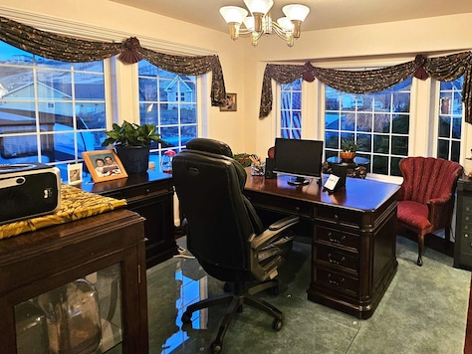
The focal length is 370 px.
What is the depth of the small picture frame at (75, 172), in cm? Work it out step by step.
Endpoints: (74, 163), (74, 184)
Real span ≈ 17.6 cm
Span in pixels = 184 - 163 = 21 px
Depth = focal length * real span / span in pixels = 370 * 17.6 / 21 = 310.1 cm
